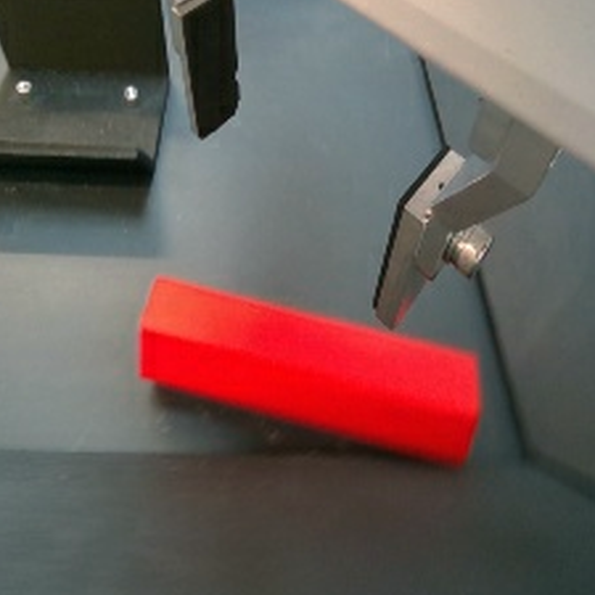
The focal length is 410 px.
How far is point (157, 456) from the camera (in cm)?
18.2
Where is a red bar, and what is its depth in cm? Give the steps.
Location: (379, 390)
Opposite edges: (142, 327), (477, 414)
Apparent size = sqrt((477 - 142)^2 + (414 - 327)^2) = 346 px
Actual size: about 14.7 cm
Depth = focal length * actual size / apparent size = 410 * 14.7 / 346 = 17.4 cm
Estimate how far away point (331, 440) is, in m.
0.201
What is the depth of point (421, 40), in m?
0.074
